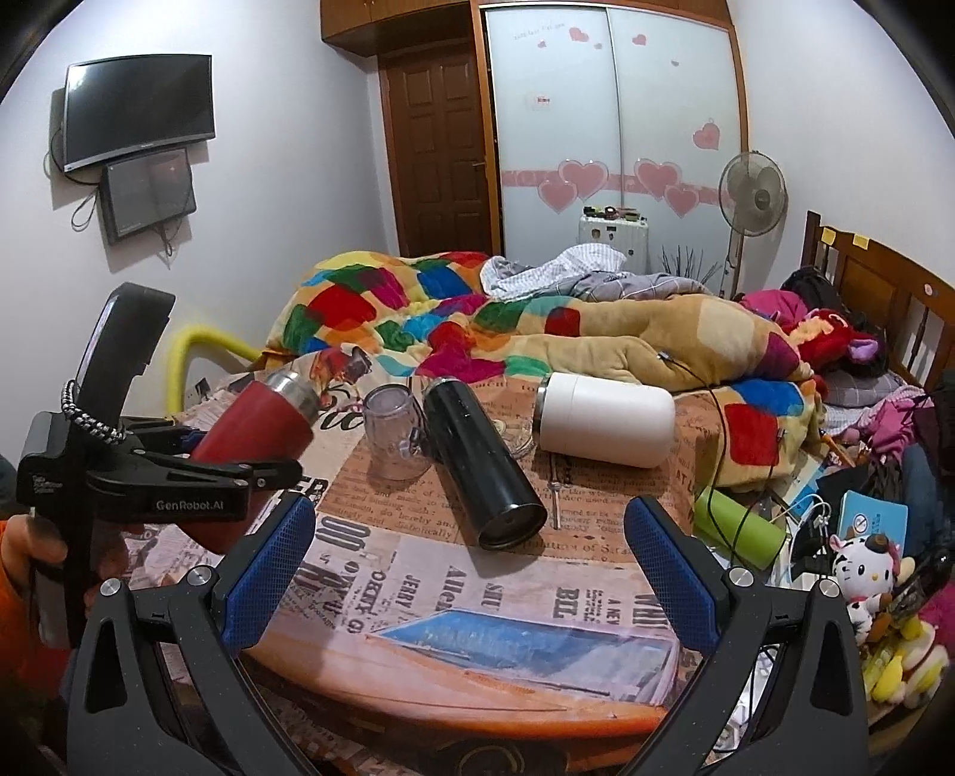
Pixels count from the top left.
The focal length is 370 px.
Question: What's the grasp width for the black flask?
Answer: 5.8 centimeters.

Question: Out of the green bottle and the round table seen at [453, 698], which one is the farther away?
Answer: The green bottle.

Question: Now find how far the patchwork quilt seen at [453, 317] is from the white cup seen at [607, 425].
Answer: 61.1 centimeters.

